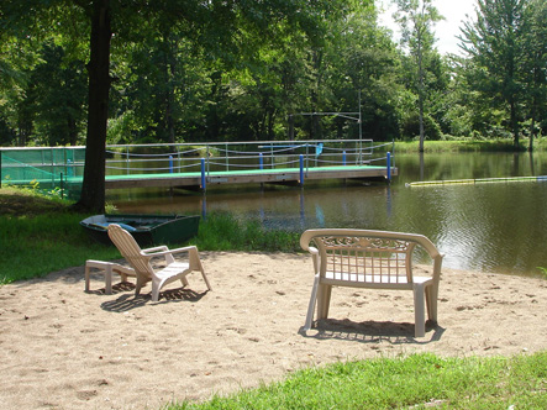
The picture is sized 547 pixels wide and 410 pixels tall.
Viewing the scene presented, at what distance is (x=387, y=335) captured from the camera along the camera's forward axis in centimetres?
518

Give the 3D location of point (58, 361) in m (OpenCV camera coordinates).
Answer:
(-1.50, 1.09, 4.48)

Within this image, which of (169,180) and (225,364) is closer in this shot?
(225,364)

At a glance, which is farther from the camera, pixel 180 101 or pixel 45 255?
pixel 180 101

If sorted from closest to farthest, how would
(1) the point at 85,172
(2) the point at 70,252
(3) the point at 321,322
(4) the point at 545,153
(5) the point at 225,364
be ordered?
1. (5) the point at 225,364
2. (3) the point at 321,322
3. (2) the point at 70,252
4. (1) the point at 85,172
5. (4) the point at 545,153

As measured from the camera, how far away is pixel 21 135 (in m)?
55.3

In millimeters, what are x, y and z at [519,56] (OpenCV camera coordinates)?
(21028, -12736, 53930)

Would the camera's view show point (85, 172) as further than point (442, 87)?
No

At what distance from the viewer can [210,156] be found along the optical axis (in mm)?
27304

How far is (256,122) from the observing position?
56.1 metres

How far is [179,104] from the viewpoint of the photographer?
40.4m

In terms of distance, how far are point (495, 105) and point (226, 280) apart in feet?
174

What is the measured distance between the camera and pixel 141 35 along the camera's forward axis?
45.3 ft

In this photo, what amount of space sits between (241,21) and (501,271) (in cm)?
745

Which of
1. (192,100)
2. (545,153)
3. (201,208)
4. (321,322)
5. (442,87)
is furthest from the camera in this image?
(442,87)

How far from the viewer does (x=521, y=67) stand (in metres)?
54.4

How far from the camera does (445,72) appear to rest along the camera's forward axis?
73.2 metres

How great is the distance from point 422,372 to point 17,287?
499 centimetres

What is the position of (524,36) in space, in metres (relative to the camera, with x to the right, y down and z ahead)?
(21.27, -14.30, 53.40)

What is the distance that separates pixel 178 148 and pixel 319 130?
81.9ft

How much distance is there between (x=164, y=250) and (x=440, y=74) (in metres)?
69.9

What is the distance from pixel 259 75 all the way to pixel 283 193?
1020 cm

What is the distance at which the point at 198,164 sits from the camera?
2518cm
